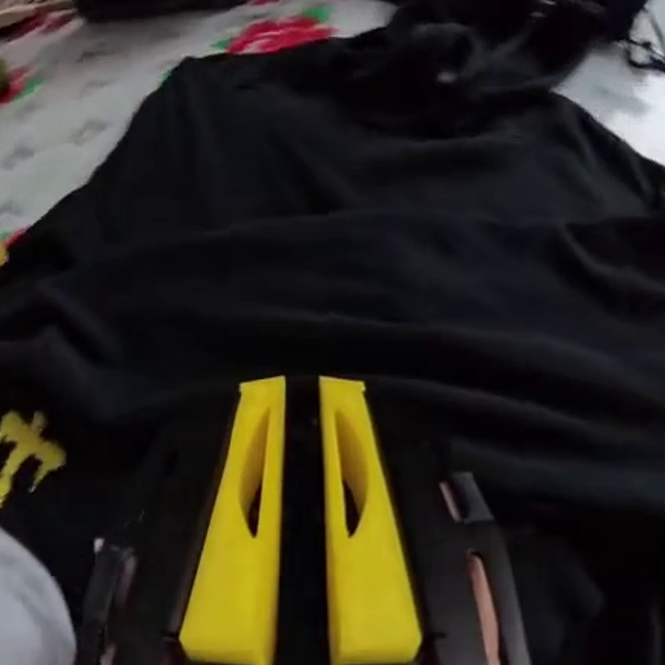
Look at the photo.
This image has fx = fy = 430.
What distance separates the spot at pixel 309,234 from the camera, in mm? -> 330 millimetres
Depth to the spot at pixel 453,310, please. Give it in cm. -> 29 centimetres
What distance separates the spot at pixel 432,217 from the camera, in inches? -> 13 inches
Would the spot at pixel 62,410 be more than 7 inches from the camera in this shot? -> Yes
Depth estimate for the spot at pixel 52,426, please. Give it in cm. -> 27 centimetres
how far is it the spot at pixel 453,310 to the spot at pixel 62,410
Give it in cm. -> 29 centimetres
